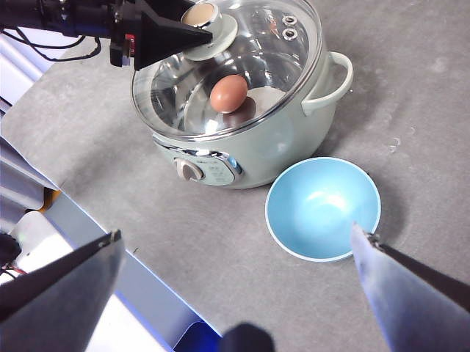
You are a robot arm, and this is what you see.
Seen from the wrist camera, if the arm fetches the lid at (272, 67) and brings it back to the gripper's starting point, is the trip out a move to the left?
No.
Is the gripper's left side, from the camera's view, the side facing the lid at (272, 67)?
No.
